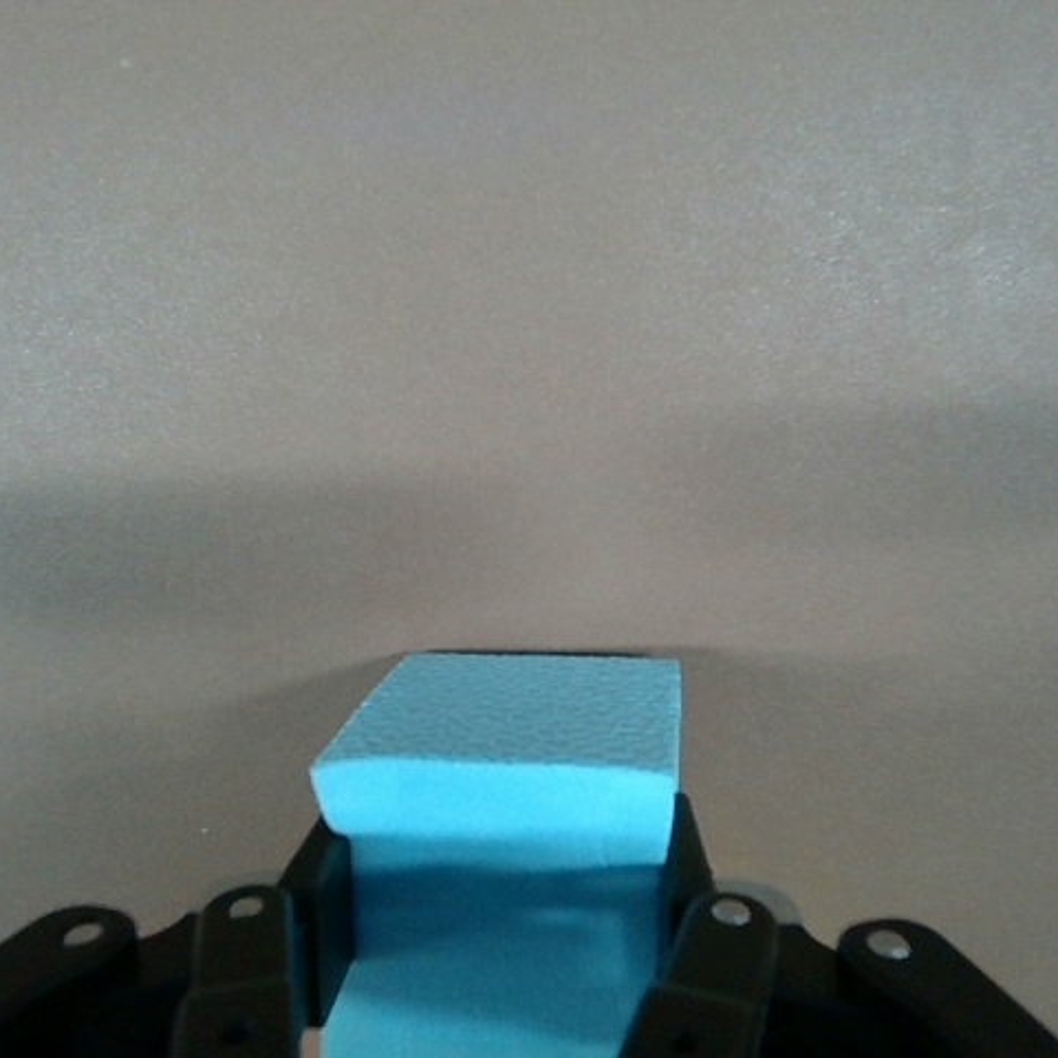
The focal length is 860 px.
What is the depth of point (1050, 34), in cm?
17.4
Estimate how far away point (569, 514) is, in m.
0.189
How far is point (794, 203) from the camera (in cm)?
17.9
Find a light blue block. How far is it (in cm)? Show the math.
Pixel: (497, 787)
Opposite edges: (353, 856), (664, 856)
Span in pixels = 664 - 353 = 311 px
Actual span ≈ 4.9 cm
Distance = focal length × actual span / span in pixels = 860 × 4.9 / 311 = 13.5 cm
